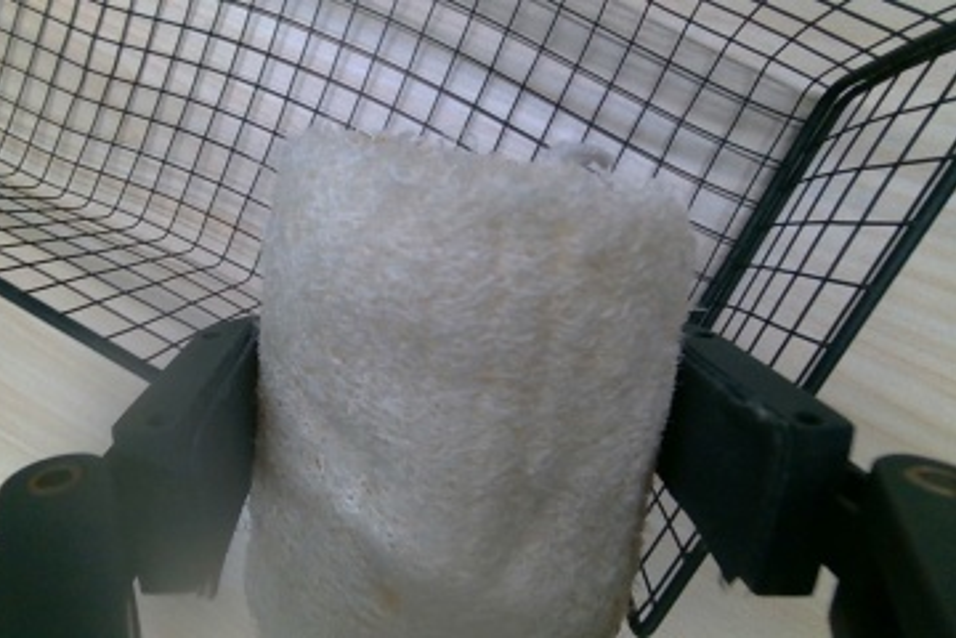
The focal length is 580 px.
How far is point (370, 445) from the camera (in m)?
0.071
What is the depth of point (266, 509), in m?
0.084
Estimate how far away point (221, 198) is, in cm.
22.3
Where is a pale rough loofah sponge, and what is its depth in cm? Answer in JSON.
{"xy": [479, 277], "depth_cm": 6.3}
